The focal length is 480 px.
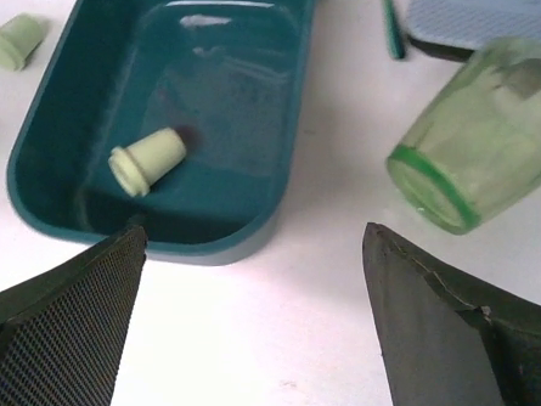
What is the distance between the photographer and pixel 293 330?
277 mm

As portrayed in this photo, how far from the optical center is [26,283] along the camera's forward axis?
0.314ft

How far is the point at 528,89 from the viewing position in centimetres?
24.4

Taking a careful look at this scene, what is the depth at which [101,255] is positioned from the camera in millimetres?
113

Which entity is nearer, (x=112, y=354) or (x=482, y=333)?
(x=482, y=333)

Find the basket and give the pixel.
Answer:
(62,106)

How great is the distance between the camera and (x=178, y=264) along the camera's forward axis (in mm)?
300

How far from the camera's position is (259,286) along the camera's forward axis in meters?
0.290

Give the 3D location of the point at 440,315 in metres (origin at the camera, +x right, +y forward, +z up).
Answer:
(0.032, 0.091, -0.021)

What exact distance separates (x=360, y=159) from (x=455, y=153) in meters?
0.079

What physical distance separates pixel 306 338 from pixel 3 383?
8.74 inches

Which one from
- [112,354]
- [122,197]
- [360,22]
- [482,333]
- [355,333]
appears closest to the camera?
[482,333]

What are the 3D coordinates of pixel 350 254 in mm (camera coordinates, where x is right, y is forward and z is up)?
(48, 293, -31)

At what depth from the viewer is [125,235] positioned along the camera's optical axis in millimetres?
133

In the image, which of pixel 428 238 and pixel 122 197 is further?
pixel 122 197

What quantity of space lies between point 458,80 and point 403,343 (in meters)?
0.197

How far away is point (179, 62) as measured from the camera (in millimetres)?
363

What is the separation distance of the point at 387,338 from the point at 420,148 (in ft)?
0.506
